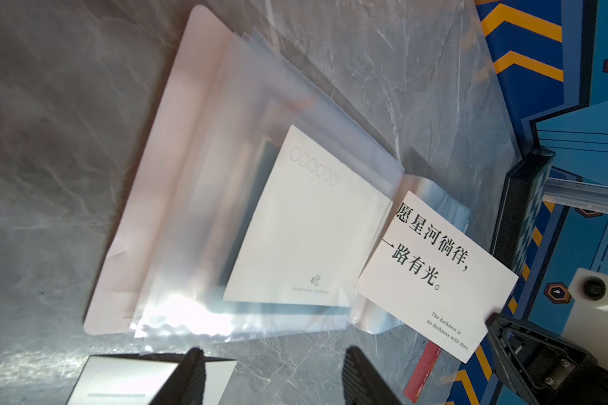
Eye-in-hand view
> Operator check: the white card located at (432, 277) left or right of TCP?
Right, I think.
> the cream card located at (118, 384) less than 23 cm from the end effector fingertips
Yes
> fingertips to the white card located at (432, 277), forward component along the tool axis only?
14 cm ahead.
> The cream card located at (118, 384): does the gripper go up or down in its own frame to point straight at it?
It's down.
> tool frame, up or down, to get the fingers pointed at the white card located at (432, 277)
You'd move down.
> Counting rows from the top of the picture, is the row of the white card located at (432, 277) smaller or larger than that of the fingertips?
The row number is smaller for the white card located at (432, 277).
